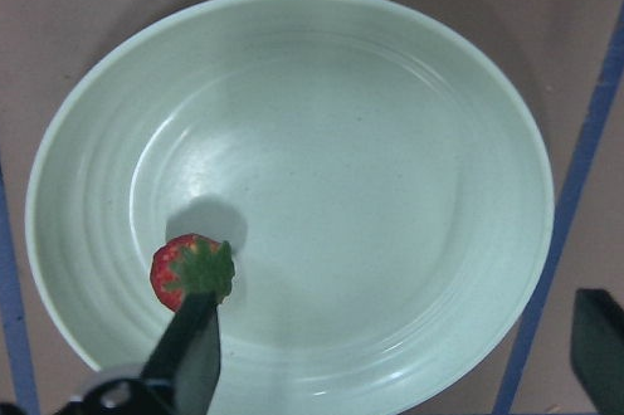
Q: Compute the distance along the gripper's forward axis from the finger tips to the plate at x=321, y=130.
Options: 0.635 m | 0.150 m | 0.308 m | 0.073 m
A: 0.073 m
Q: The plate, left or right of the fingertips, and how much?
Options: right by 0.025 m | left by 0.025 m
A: left by 0.025 m
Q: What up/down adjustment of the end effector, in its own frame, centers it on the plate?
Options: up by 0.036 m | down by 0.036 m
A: up by 0.036 m
